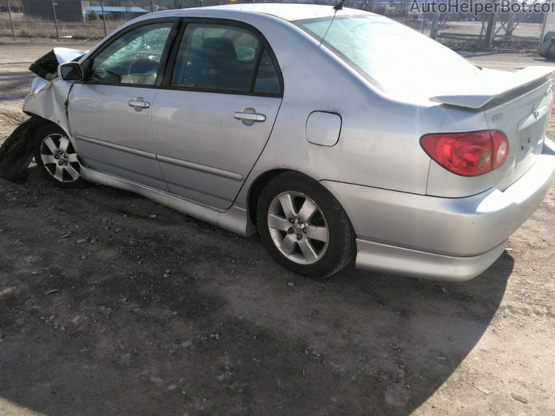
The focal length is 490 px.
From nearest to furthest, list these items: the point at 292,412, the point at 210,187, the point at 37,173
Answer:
the point at 292,412 → the point at 210,187 → the point at 37,173

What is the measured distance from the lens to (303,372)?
256 cm

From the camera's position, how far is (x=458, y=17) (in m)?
45.1

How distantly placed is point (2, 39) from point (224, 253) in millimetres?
23134

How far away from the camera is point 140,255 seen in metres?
3.69

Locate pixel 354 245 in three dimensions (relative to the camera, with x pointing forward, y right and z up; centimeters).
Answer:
(309, 48, -23)

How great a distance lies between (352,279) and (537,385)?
1.30 meters

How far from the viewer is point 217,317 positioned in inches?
117

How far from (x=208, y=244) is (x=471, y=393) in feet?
7.17

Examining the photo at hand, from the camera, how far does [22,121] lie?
288 inches

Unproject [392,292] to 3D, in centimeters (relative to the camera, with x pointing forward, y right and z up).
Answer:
(329, 78, -57)

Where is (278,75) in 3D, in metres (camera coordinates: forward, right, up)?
(3.11, 0.00, 0.84)

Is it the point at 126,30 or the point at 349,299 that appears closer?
the point at 349,299

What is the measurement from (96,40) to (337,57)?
22.5 m

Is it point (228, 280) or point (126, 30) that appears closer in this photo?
point (228, 280)

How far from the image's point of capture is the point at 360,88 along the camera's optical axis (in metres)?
2.78

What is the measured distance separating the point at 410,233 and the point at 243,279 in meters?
1.23

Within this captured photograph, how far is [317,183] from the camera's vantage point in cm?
300

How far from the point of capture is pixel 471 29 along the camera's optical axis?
41475mm

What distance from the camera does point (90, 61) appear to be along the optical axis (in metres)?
4.26

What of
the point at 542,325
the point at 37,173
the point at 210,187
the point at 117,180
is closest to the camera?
the point at 542,325

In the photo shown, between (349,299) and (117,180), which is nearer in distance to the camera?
(349,299)

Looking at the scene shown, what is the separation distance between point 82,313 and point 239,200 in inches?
49.5
